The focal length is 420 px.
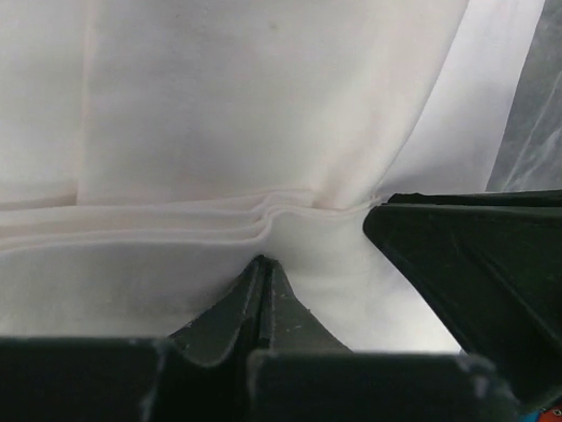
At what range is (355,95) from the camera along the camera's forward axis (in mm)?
140

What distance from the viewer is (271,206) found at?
0.137 metres

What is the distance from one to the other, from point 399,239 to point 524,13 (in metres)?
0.115

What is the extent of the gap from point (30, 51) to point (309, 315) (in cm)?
8.2

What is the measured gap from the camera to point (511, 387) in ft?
0.425

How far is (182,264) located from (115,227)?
0.023 m

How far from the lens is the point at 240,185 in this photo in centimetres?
13.0

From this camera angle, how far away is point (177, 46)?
103 mm

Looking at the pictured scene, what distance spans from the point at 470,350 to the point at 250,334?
90 millimetres

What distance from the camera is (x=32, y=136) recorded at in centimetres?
9.4

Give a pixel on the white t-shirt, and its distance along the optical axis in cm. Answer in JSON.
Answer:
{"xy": [263, 89], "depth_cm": 12.1}

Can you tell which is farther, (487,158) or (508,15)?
(487,158)

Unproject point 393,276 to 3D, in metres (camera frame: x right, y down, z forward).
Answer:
(0.049, 0.029, 0.182)

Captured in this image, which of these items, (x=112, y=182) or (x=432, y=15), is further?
(x=432, y=15)

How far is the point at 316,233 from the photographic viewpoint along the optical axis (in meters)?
0.149

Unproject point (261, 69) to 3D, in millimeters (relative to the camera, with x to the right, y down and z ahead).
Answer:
(-6, -40, 119)

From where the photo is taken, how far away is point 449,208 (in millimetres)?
140

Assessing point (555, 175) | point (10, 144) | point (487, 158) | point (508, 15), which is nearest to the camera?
point (10, 144)
